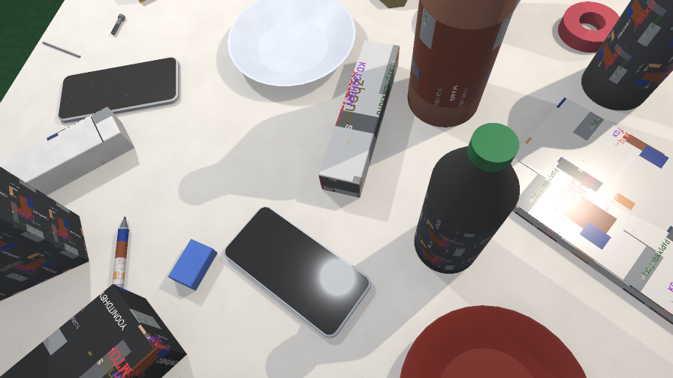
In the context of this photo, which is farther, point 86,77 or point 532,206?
point 86,77

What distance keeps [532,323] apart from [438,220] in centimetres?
14.8

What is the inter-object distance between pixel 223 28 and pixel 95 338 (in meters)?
0.438

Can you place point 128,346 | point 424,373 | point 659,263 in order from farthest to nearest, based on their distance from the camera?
point 659,263
point 424,373
point 128,346

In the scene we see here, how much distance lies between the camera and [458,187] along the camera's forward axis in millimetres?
310

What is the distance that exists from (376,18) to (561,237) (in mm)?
376

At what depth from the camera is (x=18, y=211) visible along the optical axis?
0.394 m

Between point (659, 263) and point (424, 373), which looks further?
point (659, 263)

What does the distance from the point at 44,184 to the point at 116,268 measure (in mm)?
146

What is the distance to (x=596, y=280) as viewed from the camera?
433mm

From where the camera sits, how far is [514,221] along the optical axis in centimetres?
46.6

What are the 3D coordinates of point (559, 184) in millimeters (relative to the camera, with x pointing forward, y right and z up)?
(466, 239, 4)

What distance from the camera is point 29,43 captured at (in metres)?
1.684

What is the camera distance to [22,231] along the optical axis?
0.390 metres

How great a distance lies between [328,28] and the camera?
598 millimetres

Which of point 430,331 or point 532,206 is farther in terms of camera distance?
point 532,206

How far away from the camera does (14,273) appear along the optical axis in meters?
0.437

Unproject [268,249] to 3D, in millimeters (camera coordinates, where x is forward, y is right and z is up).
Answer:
(463, -73, -65)

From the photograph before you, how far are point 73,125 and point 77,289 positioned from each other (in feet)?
0.638

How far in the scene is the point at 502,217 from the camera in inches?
12.58

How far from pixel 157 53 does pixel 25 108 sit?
187 mm

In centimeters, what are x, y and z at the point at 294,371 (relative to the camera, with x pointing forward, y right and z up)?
(41.6, -4.1, -17.6)

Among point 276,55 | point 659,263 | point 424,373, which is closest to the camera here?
point 424,373
